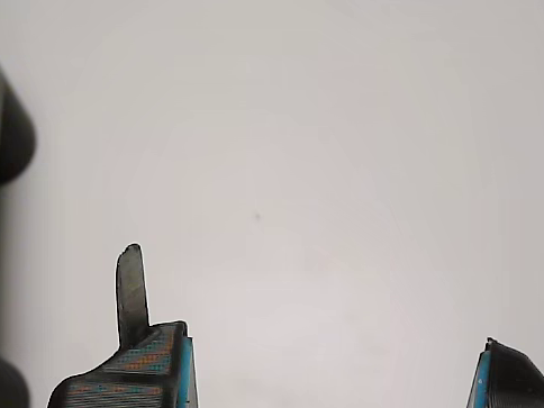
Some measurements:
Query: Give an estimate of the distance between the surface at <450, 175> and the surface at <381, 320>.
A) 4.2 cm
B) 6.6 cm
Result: B
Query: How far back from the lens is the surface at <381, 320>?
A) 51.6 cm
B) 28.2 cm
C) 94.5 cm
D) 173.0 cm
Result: B
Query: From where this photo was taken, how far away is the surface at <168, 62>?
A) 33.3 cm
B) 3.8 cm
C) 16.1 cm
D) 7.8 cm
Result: A
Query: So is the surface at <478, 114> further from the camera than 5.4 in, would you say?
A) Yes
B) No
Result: A
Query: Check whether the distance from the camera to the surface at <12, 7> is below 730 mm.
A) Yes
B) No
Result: A
